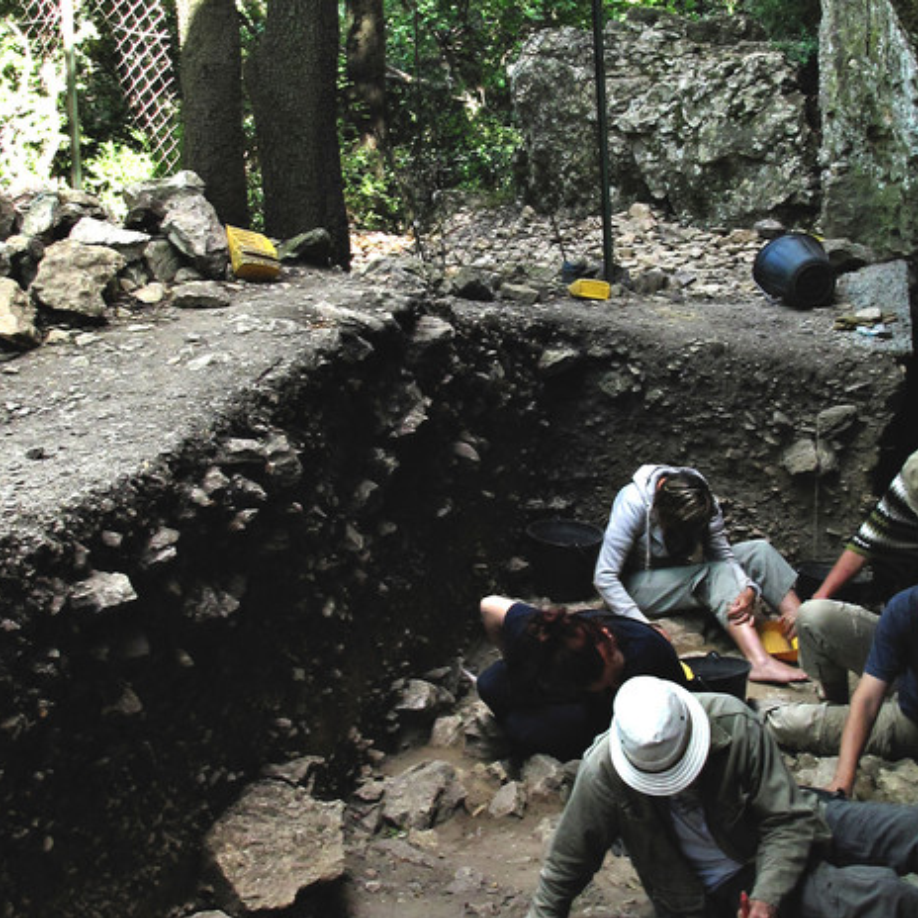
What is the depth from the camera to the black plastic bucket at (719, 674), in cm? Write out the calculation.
Opposite edges: (681, 661), (749, 674)
True size across the view: about 30.8 cm
Size in the image = sqrt((749 - 681)^2 + (674 - 661)^2) = 69 px
Focal length: about 1520 px
Depth = focal length * true size / size in the image = 1520 * 30.8 / 69 = 678.5 cm
